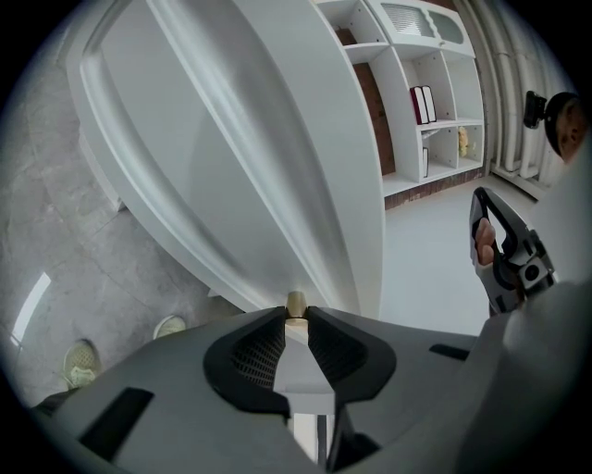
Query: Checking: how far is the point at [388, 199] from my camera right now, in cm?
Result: 95.7 cm
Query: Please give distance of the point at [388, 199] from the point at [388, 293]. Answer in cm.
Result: 72.5 cm
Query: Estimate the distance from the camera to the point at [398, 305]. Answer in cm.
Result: 54.6 cm
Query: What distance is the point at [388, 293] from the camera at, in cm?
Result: 60.7 cm
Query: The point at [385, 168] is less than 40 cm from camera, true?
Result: no
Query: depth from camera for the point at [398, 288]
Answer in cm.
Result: 59.8 cm
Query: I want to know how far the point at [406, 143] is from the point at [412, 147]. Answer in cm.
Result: 4.7 cm
